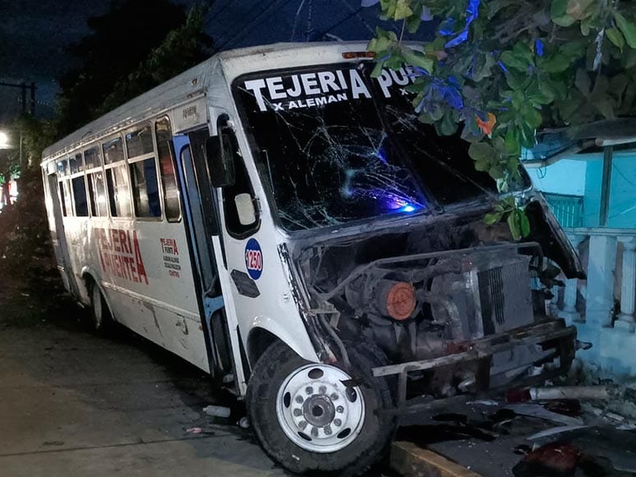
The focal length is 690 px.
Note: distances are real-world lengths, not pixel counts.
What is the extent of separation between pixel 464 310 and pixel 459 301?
81mm

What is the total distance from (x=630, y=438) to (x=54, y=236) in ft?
34.3

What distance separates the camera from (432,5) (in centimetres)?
333

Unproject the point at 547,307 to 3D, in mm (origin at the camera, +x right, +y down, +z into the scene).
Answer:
(1734, 522, 5178)

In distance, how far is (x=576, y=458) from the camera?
4.33 metres

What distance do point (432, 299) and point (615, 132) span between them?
224 cm

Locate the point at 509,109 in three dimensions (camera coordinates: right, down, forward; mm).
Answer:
(946, -635, 3384)

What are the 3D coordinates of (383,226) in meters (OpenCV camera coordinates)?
(0.46, -0.08, 4.77)

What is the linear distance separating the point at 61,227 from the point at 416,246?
8480 mm

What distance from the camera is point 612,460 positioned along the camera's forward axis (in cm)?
433

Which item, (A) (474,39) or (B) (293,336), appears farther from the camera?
(B) (293,336)

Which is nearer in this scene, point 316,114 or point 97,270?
point 316,114

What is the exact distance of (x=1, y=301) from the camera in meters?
13.2

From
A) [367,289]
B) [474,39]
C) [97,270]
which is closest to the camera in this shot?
[474,39]

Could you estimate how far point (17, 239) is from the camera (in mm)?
16786

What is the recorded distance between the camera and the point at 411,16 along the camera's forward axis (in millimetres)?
3406

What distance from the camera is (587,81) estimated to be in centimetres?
344

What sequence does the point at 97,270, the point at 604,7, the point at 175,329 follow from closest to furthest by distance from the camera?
the point at 604,7
the point at 175,329
the point at 97,270

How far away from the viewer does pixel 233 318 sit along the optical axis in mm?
5275

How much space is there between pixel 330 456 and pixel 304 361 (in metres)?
0.66

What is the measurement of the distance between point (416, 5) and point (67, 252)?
9.25 meters

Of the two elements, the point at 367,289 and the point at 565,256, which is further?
the point at 565,256

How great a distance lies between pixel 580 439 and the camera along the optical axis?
4.72 metres
